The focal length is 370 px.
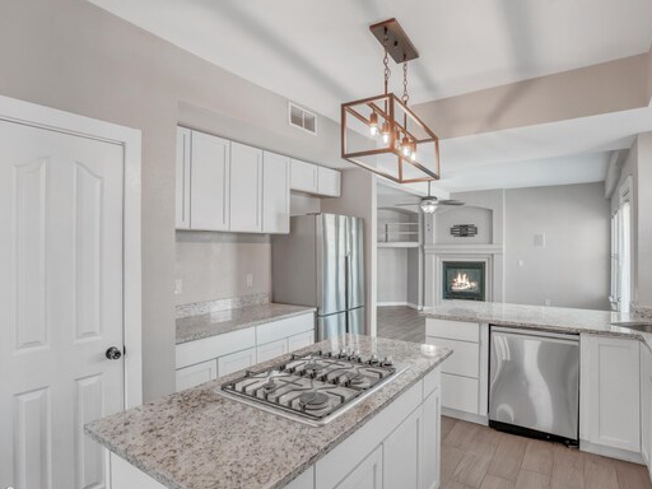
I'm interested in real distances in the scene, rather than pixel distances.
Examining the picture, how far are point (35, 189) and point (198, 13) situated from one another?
122 cm

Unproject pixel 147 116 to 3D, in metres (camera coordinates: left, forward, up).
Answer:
(1.03, 2.18, 0.74)

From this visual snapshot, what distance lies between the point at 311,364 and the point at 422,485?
2.78 ft

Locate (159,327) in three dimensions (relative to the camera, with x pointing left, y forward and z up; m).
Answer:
(0.98, 2.24, -0.50)

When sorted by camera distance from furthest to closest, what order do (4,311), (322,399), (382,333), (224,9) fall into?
(382,333), (224,9), (4,311), (322,399)

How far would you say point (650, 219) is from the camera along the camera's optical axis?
2.95 m

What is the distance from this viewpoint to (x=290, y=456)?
1007 mm

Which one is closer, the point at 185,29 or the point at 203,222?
the point at 185,29

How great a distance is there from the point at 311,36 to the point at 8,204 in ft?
5.88

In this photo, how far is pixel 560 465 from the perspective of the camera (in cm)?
250

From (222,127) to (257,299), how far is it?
1.74 metres

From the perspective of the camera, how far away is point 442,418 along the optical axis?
10.7ft

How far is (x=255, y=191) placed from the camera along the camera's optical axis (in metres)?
3.27

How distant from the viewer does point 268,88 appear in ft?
9.38

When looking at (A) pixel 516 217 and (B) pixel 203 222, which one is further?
(A) pixel 516 217

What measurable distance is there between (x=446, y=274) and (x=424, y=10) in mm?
7186

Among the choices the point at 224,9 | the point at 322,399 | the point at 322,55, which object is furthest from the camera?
the point at 322,55

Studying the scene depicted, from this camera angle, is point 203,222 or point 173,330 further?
point 203,222

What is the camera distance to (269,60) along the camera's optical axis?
8.23 ft

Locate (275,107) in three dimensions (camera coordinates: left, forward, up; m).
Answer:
(0.39, 2.95, 1.07)

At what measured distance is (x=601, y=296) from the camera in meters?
6.81

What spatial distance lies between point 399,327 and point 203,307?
4.58 meters

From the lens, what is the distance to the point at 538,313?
319 centimetres
